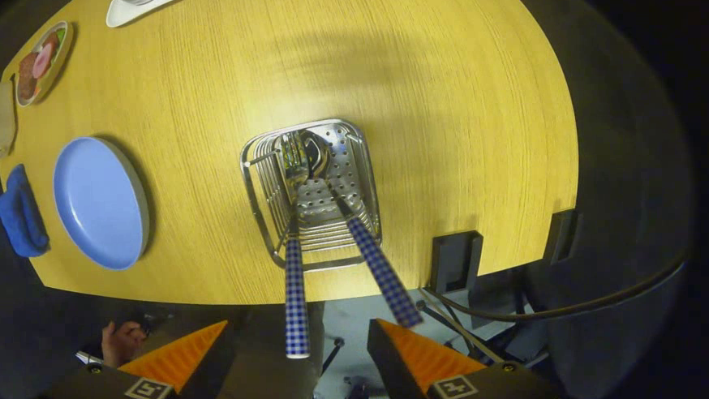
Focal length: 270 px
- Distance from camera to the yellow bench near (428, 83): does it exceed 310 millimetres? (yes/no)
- no
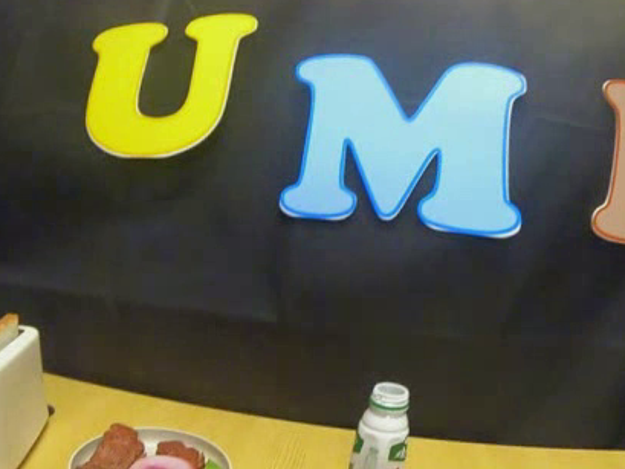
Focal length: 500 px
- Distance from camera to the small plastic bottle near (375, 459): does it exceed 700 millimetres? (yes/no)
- no
